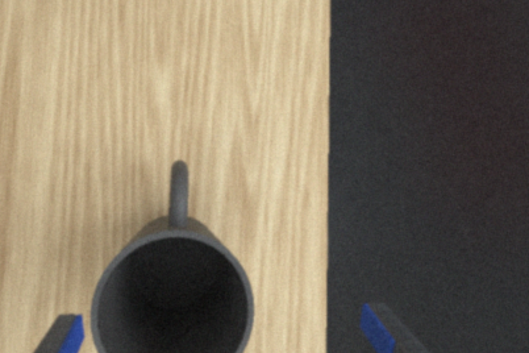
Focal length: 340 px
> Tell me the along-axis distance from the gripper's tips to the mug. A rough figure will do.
about 116 millimetres
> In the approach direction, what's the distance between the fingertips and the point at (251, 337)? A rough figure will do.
about 114 millimetres
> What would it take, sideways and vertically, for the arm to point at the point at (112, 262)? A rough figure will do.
left: 48 millimetres; up: 10 millimetres
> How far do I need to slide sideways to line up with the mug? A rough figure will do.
left: 30 millimetres
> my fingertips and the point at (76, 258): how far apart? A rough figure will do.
about 168 millimetres
